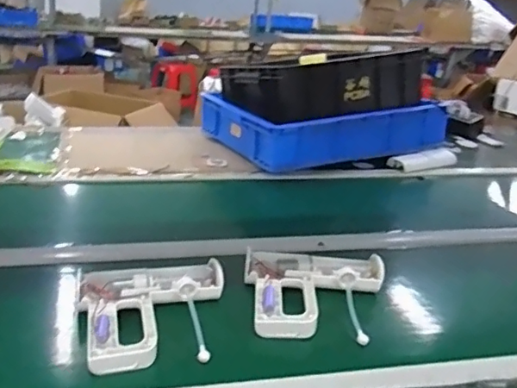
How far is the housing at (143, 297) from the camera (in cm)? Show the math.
Opposite edges: (75, 307), (223, 290)
Physical size: about 20.1 cm
Size in pixels = sqrt((223 - 75)^2 + (307 - 290)^2) = 149 px
Focal length: about 530 px
Distance from the camera = focal length * physical size / size in pixels = 530 * 20.1 / 149 = 71.5 cm
